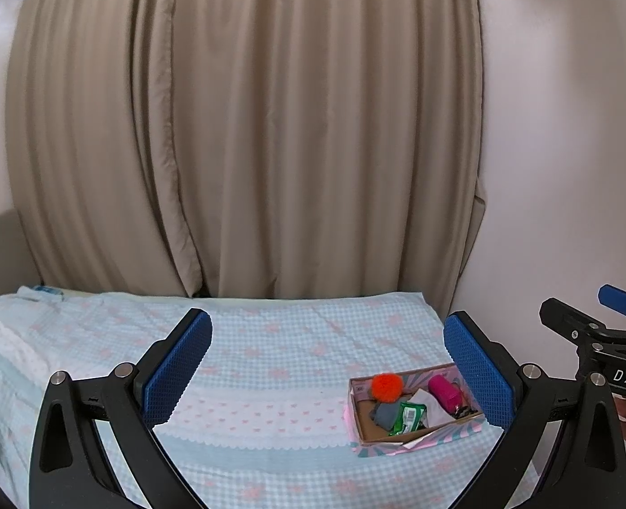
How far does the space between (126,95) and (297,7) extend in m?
0.629

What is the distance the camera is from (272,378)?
694 millimetres

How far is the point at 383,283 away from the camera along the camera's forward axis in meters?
1.072

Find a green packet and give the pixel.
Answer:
[408, 417]

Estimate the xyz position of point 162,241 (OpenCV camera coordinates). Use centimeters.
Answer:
(-55.8, -3.8, 91.7)

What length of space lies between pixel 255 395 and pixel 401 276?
74.4 cm

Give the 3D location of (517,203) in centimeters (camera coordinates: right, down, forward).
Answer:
(60.0, -13.9, 64.4)

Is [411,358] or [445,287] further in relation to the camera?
[445,287]

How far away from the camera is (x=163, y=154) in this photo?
756mm

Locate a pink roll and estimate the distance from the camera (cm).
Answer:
(444, 390), 53.5 cm

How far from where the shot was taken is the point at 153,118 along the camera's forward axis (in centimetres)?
69.4

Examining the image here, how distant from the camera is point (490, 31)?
558 mm

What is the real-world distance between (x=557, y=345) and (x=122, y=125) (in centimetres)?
146.2

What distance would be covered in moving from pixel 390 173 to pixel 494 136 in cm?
39.0

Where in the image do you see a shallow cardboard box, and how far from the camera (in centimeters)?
[437, 442], 47.4 centimeters

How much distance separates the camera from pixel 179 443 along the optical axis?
0.488m

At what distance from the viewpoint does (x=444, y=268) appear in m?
1.027

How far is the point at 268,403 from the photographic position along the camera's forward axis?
0.621m

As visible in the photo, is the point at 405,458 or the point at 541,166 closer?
the point at 405,458

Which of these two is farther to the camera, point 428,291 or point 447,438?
point 428,291

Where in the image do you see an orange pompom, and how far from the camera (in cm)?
[386,386], 53.4 cm
